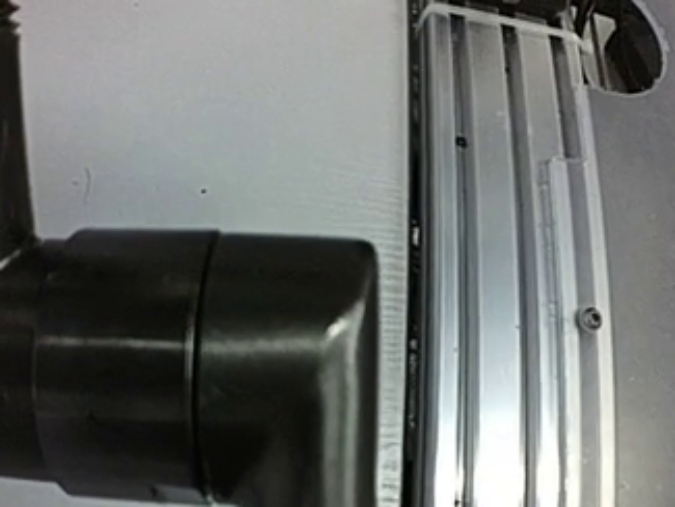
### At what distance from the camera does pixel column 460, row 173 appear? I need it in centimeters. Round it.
34 cm

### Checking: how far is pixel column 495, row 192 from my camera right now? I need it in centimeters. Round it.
34 cm

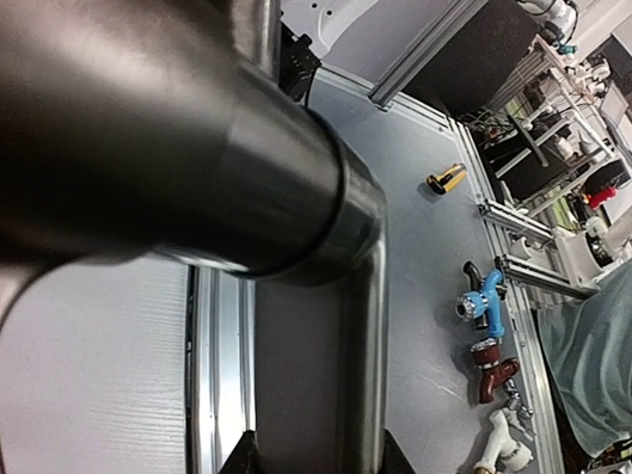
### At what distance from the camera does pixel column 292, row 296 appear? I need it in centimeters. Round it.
7 cm

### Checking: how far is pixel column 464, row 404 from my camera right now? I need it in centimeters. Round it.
48 cm

